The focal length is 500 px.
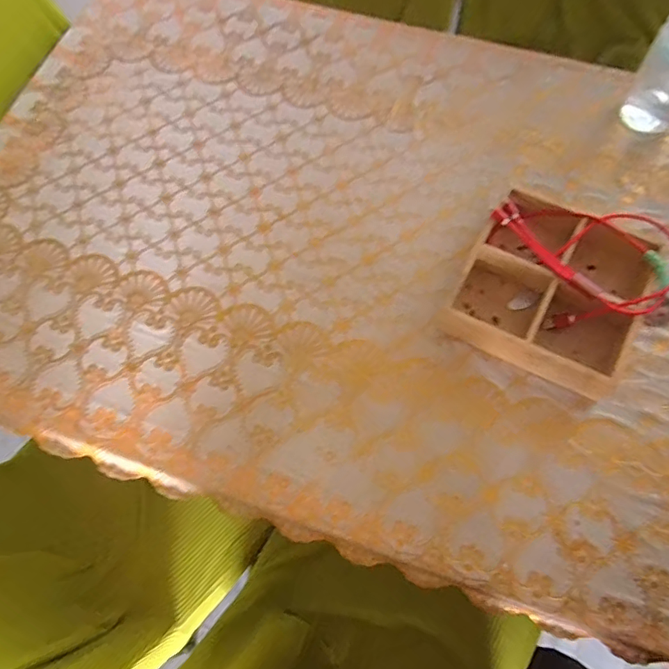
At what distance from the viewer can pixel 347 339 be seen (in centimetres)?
60.7

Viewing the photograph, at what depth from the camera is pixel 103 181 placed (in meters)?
0.73

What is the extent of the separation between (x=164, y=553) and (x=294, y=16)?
34.08 inches

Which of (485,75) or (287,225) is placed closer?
(287,225)

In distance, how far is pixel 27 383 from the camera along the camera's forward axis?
0.59 meters

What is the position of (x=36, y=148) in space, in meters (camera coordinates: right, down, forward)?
(-0.424, -0.258, 0.759)

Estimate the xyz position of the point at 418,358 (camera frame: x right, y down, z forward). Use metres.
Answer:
(0.099, 0.032, 0.590)

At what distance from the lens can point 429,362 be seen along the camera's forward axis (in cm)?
58.8

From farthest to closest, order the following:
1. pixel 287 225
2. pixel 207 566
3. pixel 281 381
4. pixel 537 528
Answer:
pixel 207 566, pixel 287 225, pixel 281 381, pixel 537 528

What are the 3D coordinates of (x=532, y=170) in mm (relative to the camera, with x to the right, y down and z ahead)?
(269, -215, 711)

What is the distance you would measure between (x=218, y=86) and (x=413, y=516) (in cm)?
67.6

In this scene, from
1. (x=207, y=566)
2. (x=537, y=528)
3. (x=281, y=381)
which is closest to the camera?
(x=537, y=528)

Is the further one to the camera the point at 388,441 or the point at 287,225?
the point at 287,225

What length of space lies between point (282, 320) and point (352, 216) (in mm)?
178

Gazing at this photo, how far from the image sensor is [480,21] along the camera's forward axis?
1343mm

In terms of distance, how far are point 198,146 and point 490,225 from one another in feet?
1.38

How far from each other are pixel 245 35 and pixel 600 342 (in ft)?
2.30

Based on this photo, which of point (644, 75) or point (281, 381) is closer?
point (281, 381)

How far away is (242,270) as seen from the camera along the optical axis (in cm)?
65.6

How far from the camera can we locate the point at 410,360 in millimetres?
590

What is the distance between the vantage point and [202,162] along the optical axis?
73.8cm

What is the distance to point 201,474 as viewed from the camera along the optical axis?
1.754 ft

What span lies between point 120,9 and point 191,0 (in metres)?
0.11
